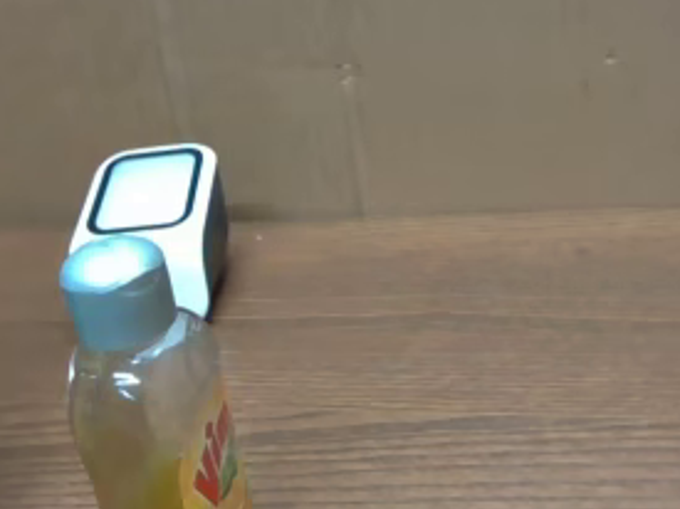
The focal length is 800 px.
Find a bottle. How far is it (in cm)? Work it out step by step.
Location: (149, 399)
Edge pixels: (93, 482), (237, 445)
Size in the image = sqrt((237 - 93)^2 + (482 - 445)^2) = 149 px
Actual size ≈ 4.6 cm
Depth = focal length * actual size / size in the image = 800 * 4.6 / 149 = 24.7 cm
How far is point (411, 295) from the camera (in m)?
0.528
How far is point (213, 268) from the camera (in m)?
0.542
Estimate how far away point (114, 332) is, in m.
0.236
